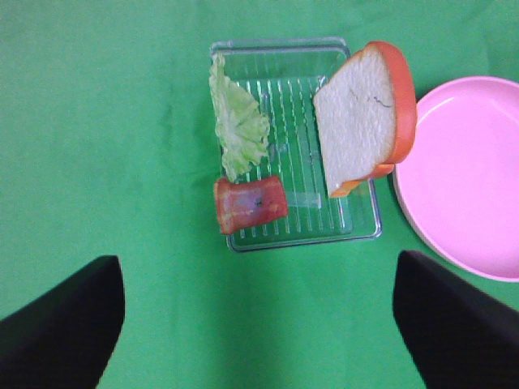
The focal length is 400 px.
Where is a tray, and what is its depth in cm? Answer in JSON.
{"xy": [284, 72], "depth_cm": 41.2}
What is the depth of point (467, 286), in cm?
9.6
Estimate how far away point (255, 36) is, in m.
0.43
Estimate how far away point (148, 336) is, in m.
0.34
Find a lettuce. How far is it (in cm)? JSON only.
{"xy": [242, 129], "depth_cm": 38.8}
